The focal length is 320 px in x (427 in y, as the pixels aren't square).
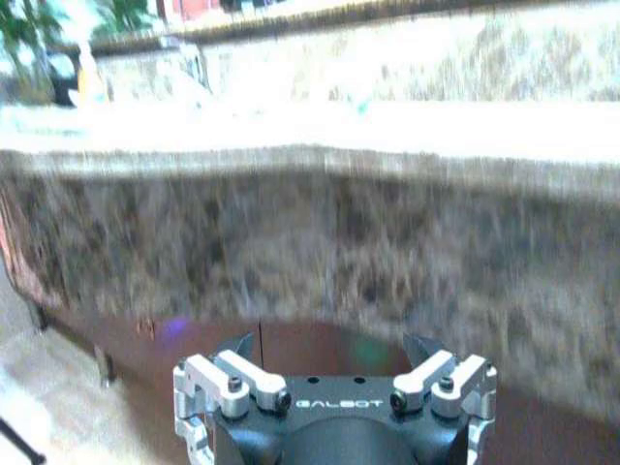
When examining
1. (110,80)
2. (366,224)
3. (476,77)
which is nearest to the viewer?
(366,224)

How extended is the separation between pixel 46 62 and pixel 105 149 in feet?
3.579

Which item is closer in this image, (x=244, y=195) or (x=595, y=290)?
(x=595, y=290)

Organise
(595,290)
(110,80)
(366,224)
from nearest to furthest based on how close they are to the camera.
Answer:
(595,290) → (366,224) → (110,80)

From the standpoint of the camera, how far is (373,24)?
685mm

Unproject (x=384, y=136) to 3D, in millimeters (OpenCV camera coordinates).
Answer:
(89, -96, 394)

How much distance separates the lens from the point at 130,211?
451 millimetres

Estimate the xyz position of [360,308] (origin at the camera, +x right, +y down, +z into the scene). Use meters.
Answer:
(0.069, 0.075, 0.454)

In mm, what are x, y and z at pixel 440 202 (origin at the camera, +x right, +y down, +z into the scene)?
(147, -31, 362)

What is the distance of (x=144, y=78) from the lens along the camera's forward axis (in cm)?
109.3

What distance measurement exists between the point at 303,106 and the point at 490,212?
0.561 m

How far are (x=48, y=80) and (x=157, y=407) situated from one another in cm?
99.2

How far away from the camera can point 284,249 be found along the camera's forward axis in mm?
456

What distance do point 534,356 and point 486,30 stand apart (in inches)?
18.87

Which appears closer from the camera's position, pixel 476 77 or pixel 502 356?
pixel 502 356

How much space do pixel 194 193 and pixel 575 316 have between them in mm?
463

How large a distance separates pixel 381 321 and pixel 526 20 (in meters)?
0.497

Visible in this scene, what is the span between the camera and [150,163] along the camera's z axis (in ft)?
1.358

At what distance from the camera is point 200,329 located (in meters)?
0.741

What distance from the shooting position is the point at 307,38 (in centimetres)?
76.6

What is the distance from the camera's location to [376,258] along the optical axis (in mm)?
424

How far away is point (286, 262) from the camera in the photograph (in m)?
0.461

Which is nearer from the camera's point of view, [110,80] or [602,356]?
[602,356]
